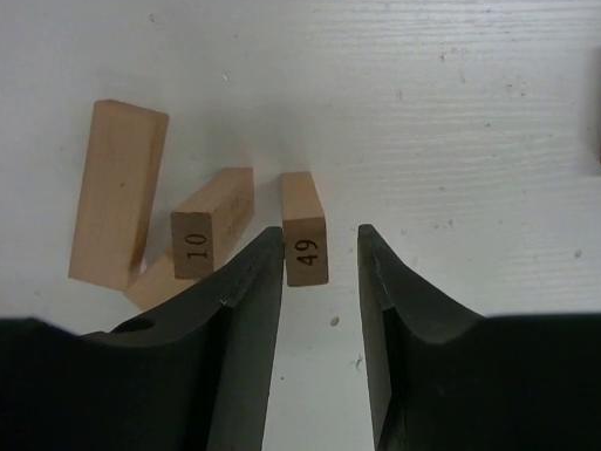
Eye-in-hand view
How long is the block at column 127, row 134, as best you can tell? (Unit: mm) 90
